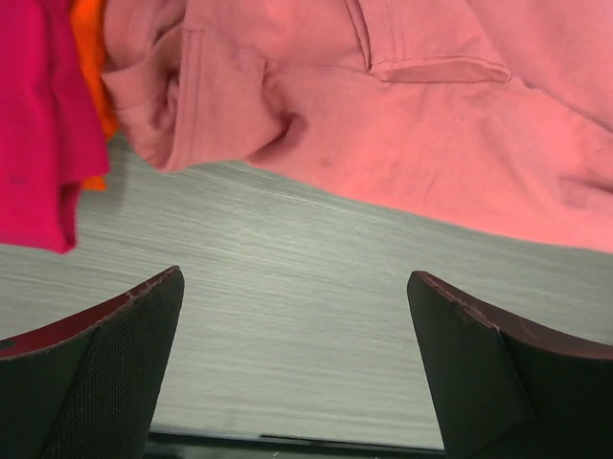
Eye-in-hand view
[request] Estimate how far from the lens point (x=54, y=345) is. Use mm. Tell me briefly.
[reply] Point (x=54, y=345) is at a depth of 74 millimeters.
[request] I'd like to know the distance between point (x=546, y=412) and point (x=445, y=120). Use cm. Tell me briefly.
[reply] The direct distance between point (x=546, y=412) and point (x=445, y=120) works out to 24.4 centimeters.
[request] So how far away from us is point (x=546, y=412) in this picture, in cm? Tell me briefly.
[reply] The z-distance from the camera to point (x=546, y=412) is 6.7 centimeters.
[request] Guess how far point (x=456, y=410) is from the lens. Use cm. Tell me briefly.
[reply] Measured from the camera, point (x=456, y=410) is 10.5 centimeters away.
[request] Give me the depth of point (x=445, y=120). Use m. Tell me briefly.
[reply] The estimated depth of point (x=445, y=120) from the camera is 0.275 meters.
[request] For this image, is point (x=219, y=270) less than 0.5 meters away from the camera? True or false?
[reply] true
